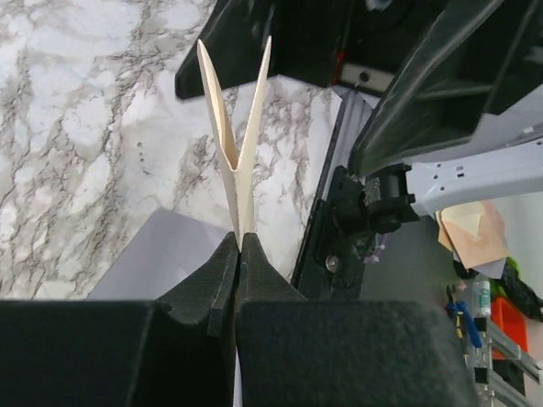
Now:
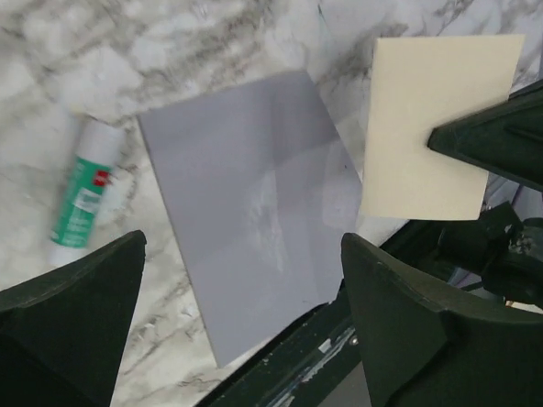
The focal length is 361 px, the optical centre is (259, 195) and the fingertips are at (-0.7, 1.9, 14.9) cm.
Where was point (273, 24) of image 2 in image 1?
[125, 200]
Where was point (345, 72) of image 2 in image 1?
[187, 188]
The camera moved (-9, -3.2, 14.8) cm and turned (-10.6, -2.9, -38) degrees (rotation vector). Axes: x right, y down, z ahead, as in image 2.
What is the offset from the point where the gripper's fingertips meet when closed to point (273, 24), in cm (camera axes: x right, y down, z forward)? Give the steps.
In image 1: (125, 200)
Lens distortion: small
Corrected for the turn = (125, 200) rotated by (10.6, 2.9, 38) degrees = (187, 58)
Parallax in x = 187 - 273 = -86 px
Pixels from centre = 187 - 259 = -72 px
Depth = (focal length · move right - pixels from centre · move ahead) / parallax = (361 · (-9) - (-72) · 14.8) / (-86) = (-3249 - (-1065.6)) / (-86) = -2183.4 / (-86) = 25.4 cm
Right of the camera = (x - centre x) · depth / focal length = (273 - 259) · 25.4 / 361 = 1.0 cm
Down from the camera = (y - centre y) · depth / focal length = (24 - 195) · 25.4 / 361 = -12.0 cm
Offset = (right, down, depth) - fingertips = (1.0, -12.0, 25.4) - (-0.7, 1.9, 14.9) = (1.7, -13.9, 10.5) cm
Between the fingers? no
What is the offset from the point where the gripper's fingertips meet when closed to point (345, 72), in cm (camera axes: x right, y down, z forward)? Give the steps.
In image 1: (187, 188)
Lens distortion: small
Corrected for the turn = (187, 188) rotated by (10.6, 2.9, 38) degrees = (244, 87)
Parallax in x = 244 - 345 = -101 px
Pixels from centre = 244 - 259 = -15 px
Depth = (focal length · move right - pixels from centre · move ahead) / parallax = (361 · (-9) - (-15) · 14.8) / (-101) = (-3249 - (-222)) / (-101) = -3027 / (-101) = 30.0 cm
Right of the camera = (x - centre x) · depth / focal length = (345 - 259) · 30.0 / 361 = 7.1 cm
Down from the camera = (y - centre y) · depth / focal length = (72 - 195) · 30.0 / 361 = -10.2 cm
Offset = (right, down, depth) - fingertips = (7.1, -10.2, 30.0) - (-0.7, 1.9, 14.9) = (7.8, -12.1, 15.1) cm
Between the fingers? no
